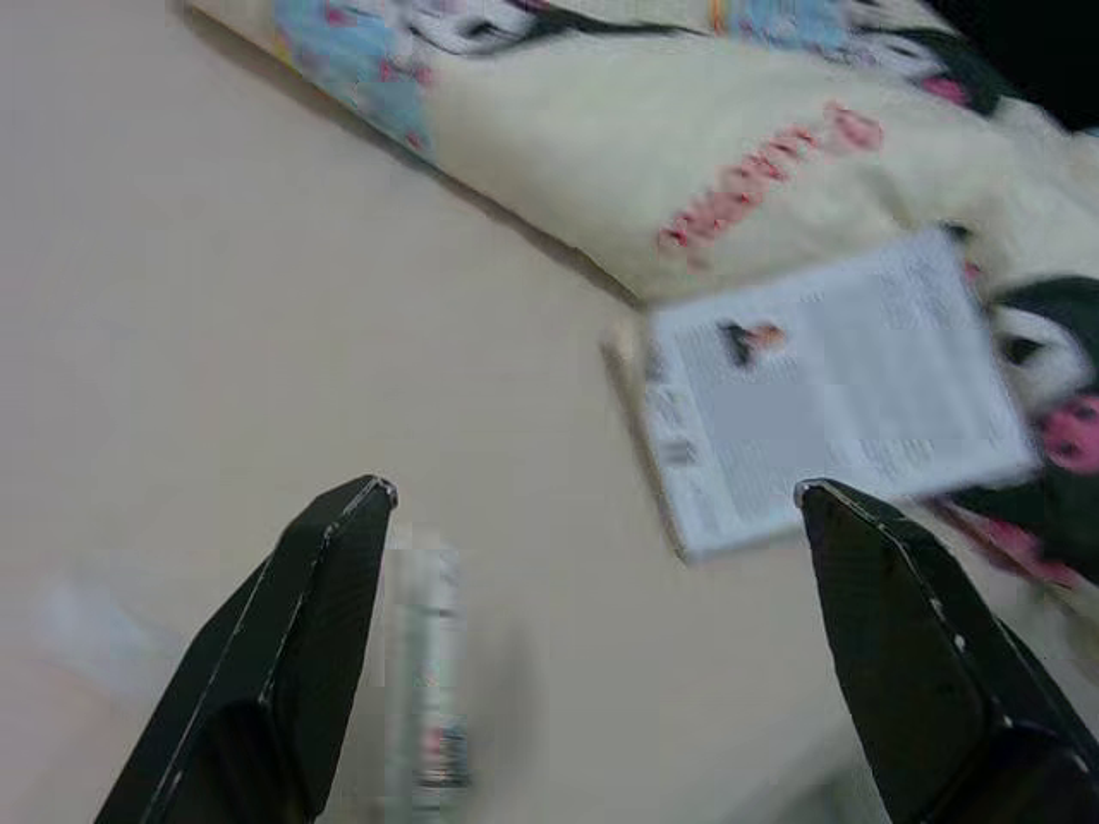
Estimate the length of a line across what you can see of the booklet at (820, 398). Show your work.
Actual span ≈ 20.0 cm
Edge pixels: (648, 449), (991, 349)
Span in pixels = √((991 - 648)² + (449 - 349)²) = 357 px
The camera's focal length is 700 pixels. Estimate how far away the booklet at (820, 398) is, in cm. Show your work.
Distance = focal length · actual span / span in pixels = 700 · 20.0 / 357 = 39.2 cm
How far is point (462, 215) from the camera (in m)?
0.494
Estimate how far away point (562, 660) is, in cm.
34.8
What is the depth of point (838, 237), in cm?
41.4
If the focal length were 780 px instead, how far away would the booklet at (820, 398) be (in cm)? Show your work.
Distance = focal length · actual span / span in pixels = 780 · 20.0 / 357 = 43.7 cm
